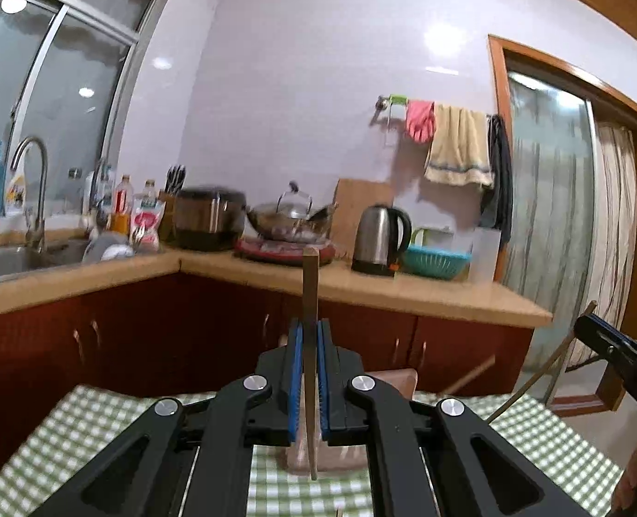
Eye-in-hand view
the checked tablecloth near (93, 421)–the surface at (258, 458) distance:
285 mm.
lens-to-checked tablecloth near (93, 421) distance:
300 mm.
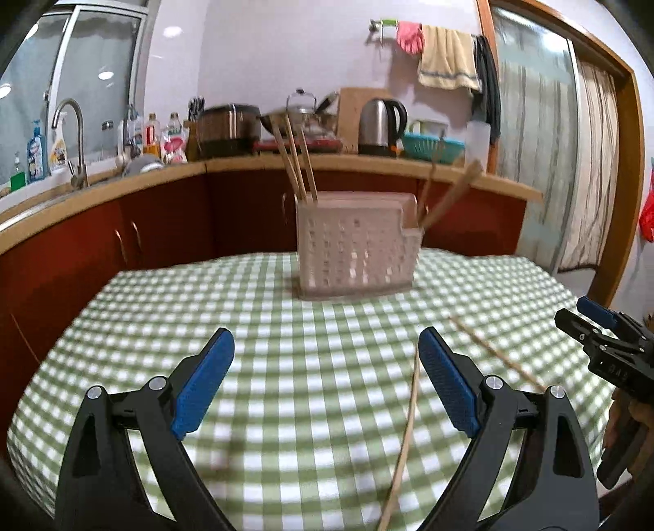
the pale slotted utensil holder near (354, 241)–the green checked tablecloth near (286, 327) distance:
143 mm.
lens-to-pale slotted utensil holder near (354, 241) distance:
331 mm.
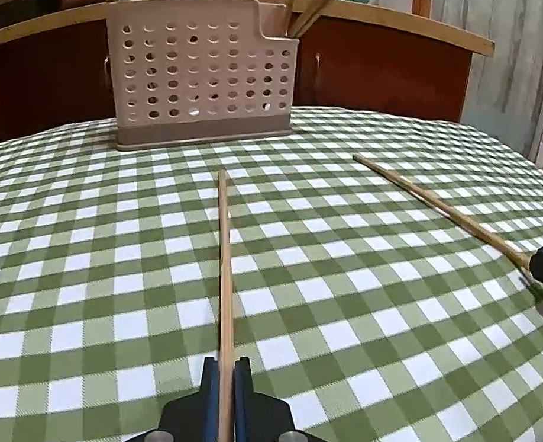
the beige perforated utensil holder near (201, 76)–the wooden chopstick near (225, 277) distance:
222 mm.
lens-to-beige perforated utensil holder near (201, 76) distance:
317 mm.
